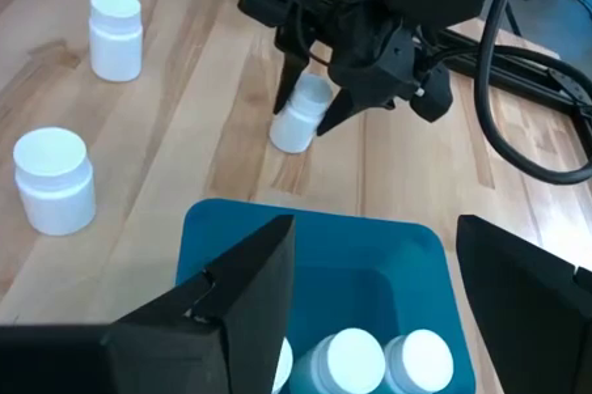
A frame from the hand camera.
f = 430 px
<question>The cap at (114, 4): lateral and vertical shift needed to align the TCP, in cm?</question>
<answer>Shift it 20 centimeters left and 6 centimeters up.</answer>
<question>Robot, how far are your fingertips from the white bottle at (338, 372), in cm?</question>
<answer>15 centimeters away.</answer>
<question>Project the fingertip-to-cap at (114, 4) vector onto the approach axis: how long is it, in cm?</question>
<answer>Approximately 27 centimeters.</answer>
<question>Report the distance the teal basket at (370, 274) lies ahead of the fingertips along the gripper's heading. In cm, please.</question>
<answer>21 centimeters forward.</answer>
